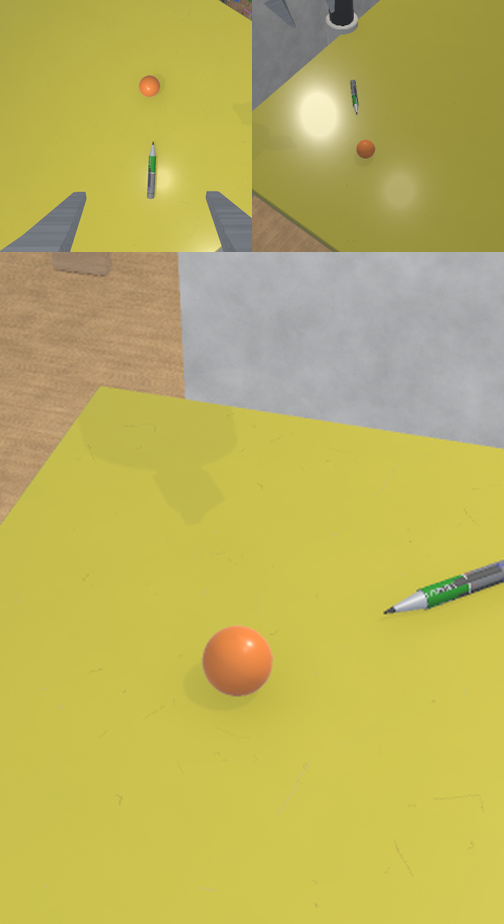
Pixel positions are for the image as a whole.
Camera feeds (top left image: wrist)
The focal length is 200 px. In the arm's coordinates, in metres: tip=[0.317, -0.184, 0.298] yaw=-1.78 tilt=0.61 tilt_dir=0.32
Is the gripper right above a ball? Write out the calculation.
Ball: pixel (149, 86)
Where the gripper would land if lowered vertically: (192, 157)
Error right in the image ~ -0.067 m
Error up in the image ~ 0.127 m
Image right, in the arm's axes = (cos(yaw), sin(yaw)) = (cos(-1.78), sin(-1.78)) = (-0.208, -0.978)
Image up, in the arm's axes = (-sin(yaw), cos(yaw)) = (0.978, -0.208)
Move = error right * image right + error up * image up = -0.067 * (-0.208, -0.978) + 0.127 * (0.978, -0.208) = (0.138, 0.039) m
New position = tip + move = (0.317, -0.184) + (0.138, 0.039) = (0.455, -0.145) m
Length of the move = sqrt(0.138**2 + 0.039**2) = 0.143 m
Lined up (within 0.02 m)? 0.143 >= 0.02, so no
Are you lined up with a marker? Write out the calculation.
Marker: pixel (151, 173)
Where the gripper would land if lowered vertically: (192, 157)
Error right in the image ~ -0.072 m
Error up in the image ~ -0.030 m
Image right, in the arm's axes = (cos(yaw), sin(yaw)) = (cos(-1.78), sin(-1.78)) = (-0.208, -0.978)
Image up, in the arm's axes = (-sin(yaw), cos(yaw)) = (0.978, -0.208)
Move = error right * image right + error up * image up = -0.072 * (-0.208, -0.978) + (-0.030) * (0.978, -0.208) = (-0.014, 0.077) m
New position = tip + move = (0.317, -0.184) + (-0.014, 0.077) = (0.303, -0.107) m
Length of the move = sqrt((-0.014)**2 + 0.077**2) = 0.078 m
Lined up (within 0.02 m)? 0.078 >= 0.02, so no
